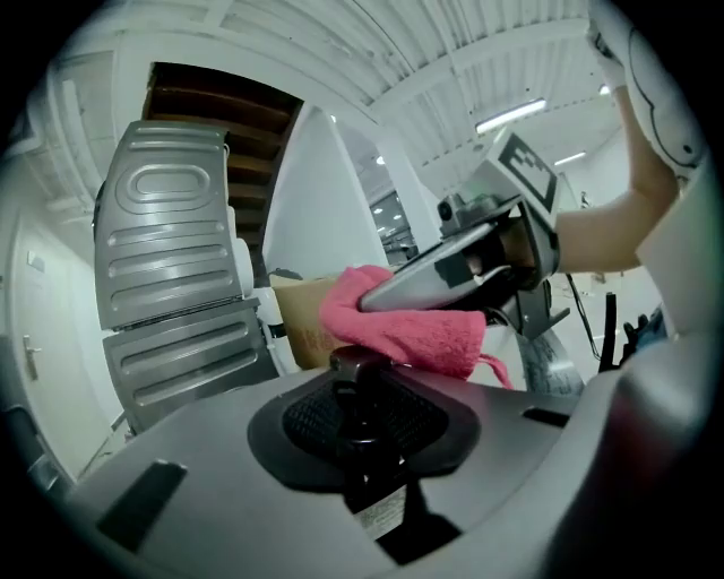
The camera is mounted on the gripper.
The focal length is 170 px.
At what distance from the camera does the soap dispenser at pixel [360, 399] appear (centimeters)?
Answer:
about 9.1 centimeters
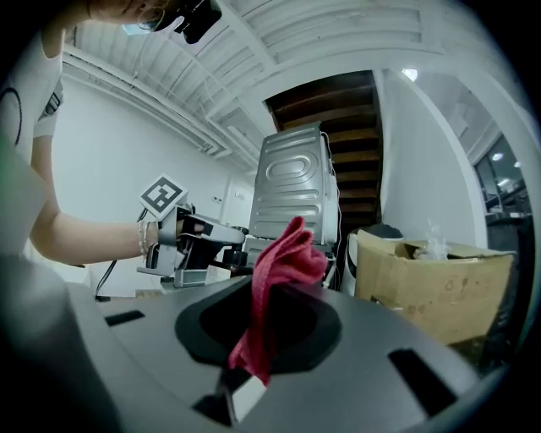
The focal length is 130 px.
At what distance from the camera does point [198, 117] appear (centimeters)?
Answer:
about 145.6 centimeters
